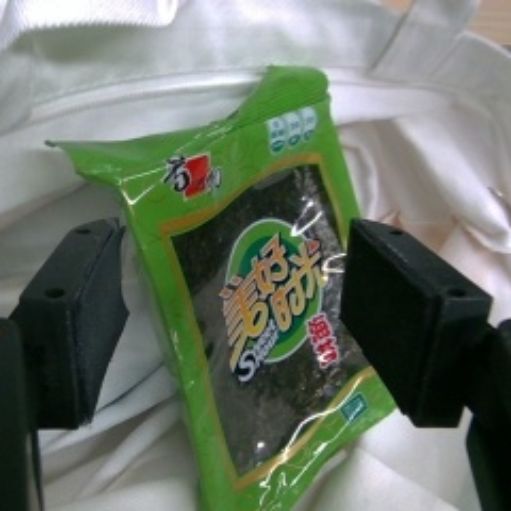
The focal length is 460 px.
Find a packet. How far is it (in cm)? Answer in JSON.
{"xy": [233, 186], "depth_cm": 14.8}
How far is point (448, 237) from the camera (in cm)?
21.8
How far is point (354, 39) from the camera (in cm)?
18.6
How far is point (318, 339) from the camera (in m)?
0.175
